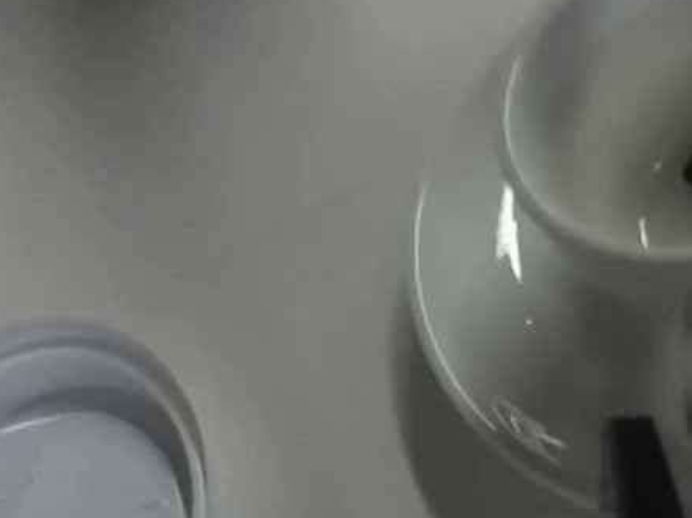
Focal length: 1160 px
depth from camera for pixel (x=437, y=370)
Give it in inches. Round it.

8

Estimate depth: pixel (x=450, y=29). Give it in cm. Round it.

27

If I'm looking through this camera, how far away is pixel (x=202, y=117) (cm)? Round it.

29

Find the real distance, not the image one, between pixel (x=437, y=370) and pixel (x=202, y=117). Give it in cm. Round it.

11

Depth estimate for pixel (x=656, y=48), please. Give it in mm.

192

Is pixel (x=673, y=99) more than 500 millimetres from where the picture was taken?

nope

